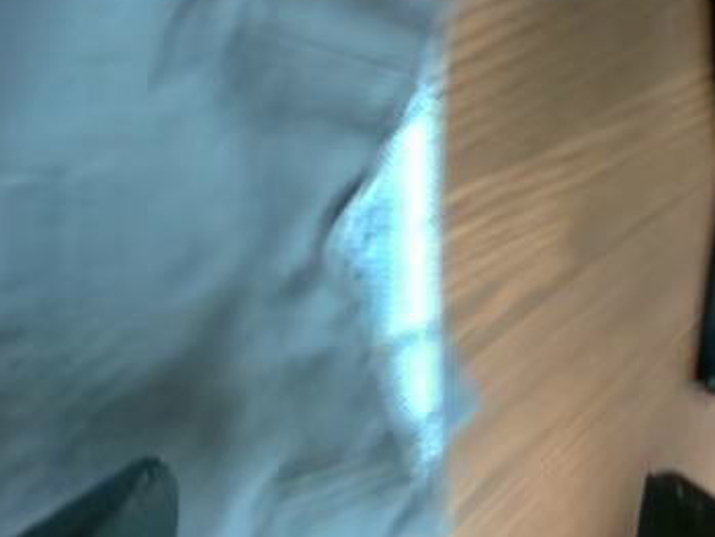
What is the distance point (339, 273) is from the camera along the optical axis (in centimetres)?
27.8

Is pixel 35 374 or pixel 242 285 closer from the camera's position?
pixel 35 374

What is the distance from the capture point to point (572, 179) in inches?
13.31

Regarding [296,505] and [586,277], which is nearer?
[296,505]

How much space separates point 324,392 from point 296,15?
0.500 feet

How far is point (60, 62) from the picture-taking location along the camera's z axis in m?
0.21

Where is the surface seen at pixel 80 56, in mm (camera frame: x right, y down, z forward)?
(-85, -65, 211)

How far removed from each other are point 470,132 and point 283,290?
0.360 feet

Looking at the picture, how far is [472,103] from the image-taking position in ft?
0.96

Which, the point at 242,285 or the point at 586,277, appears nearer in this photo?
the point at 242,285

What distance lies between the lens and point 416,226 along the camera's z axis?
0.29 metres

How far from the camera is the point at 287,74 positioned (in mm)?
246

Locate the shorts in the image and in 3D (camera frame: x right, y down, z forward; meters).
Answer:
[64, 195], at (-0.092, -0.023, 0.218)

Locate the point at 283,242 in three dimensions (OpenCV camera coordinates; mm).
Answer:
(-28, -10, 262)

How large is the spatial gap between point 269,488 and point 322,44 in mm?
182

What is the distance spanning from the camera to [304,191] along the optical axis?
261 mm

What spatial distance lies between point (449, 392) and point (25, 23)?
0.23 m

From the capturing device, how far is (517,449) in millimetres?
366
